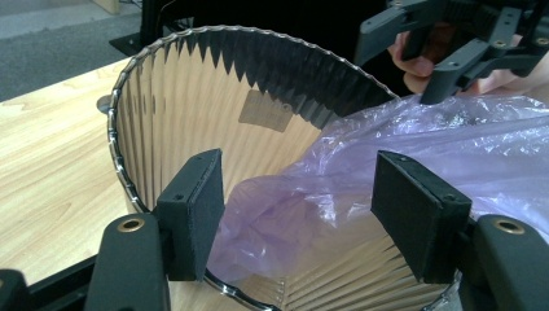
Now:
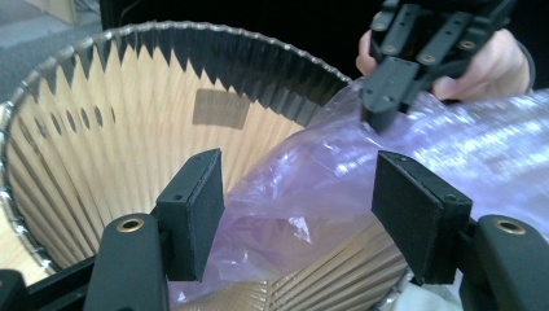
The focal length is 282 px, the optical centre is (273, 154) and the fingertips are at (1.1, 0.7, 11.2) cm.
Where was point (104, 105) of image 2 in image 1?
[159, 95]
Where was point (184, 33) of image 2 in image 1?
[236, 37]
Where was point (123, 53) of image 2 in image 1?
[180, 52]
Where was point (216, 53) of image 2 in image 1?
[259, 58]
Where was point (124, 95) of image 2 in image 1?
[176, 89]
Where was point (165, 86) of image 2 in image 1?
[209, 84]
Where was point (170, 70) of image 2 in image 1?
[216, 70]
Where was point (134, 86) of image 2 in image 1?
[185, 81]
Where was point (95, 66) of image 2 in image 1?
[157, 62]
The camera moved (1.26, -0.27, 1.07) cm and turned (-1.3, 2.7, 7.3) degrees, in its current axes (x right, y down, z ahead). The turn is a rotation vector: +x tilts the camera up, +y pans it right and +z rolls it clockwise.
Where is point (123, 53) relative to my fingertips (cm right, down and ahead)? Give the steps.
In image 1: (180, 52)
Lens distortion: small
Without the rotation = (180, 52) rotated by (1.3, -2.7, -7.3) degrees = (151, 57)
Shift in x = 151 - 123 = 28 px
Pixels from centre = 151 - 273 = -122 px
Depth = (focal length * move right - pixels from centre * move ahead) / shift = (282 * 1.26 - (-122) * 1.07) / 28 = (355.32 - (-130.54)) / 28 = 485.86 / 28 = 17.4 cm
Right of the camera = (x - centre x) * depth / focal length = (123 - 273) * 17.4 / 282 = -9.3 cm
Down from the camera = (y - centre y) * depth / focal length = (53 - 154) * 17.4 / 282 = -6.2 cm
From the fingertips = (right, down, depth) - fingertips = (-9.3, -6.2, 17.4) - (1.1, 0.7, 11.2) = (-10.4, -6.9, 6.2) cm
If I closed now, would that point be between the fingertips? no
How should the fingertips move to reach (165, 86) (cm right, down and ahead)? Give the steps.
In image 1: (209, 84)
Lens distortion: small
Without the rotation = (209, 84) rotated by (1.3, -2.7, -7.3) degrees = (186, 86)
Shift in x = 186 - 165 = 21 px
Pixels from centre = 186 - 273 = -87 px
Depth = (focal length * move right - pixels from centre * move ahead) / shift = (282 * 1.26 - (-87) * 1.07) / 21 = (355.32 - (-93.09)) / 21 = 448.41 / 21 = 21.4 cm
Right of the camera = (x - centre x) * depth / focal length = (165 - 273) * 21.4 / 282 = -8.2 cm
Down from the camera = (y - centre y) * depth / focal length = (86 - 154) * 21.4 / 282 = -5.2 cm
From the fingertips = (right, down, depth) - fingertips = (-8.2, -5.2, 21.4) - (1.1, 0.7, 11.2) = (-9.3, -5.9, 10.2) cm
If I closed now, would that point be between the fingertips? no
